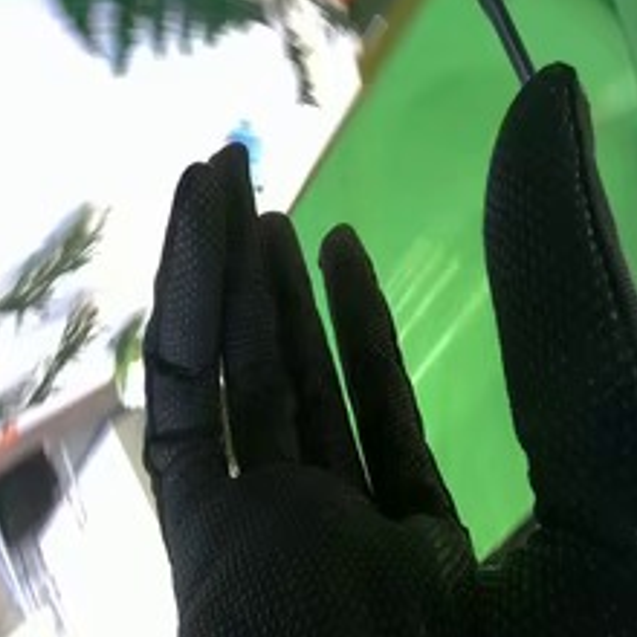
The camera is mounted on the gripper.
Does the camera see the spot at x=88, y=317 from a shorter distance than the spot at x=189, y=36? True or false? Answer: False.
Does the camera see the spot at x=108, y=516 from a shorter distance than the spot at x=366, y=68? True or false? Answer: False.
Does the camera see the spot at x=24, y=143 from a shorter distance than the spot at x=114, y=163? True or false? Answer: True.
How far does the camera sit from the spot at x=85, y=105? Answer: Roughly 149 mm.
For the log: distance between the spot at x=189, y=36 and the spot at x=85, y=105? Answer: Roughly 54 mm.
